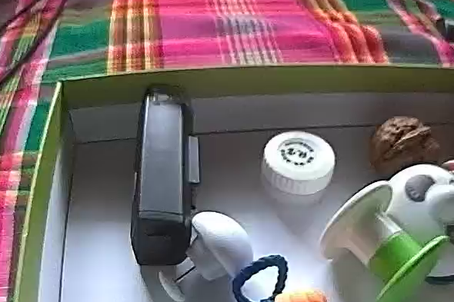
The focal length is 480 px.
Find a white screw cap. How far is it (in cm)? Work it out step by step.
Location: (296, 160)
Endpoints: (262, 165), (334, 169)
Span in the image = sqrt((334 - 262)^2 + (169 - 165)^2) = 72 px
Actual span: about 2.6 cm
Distance from the camera = focal length * actual span / span in the image = 480 * 2.6 / 72 = 17.3 cm
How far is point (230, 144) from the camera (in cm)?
19.8
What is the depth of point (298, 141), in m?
0.18
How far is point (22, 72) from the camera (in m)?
0.23
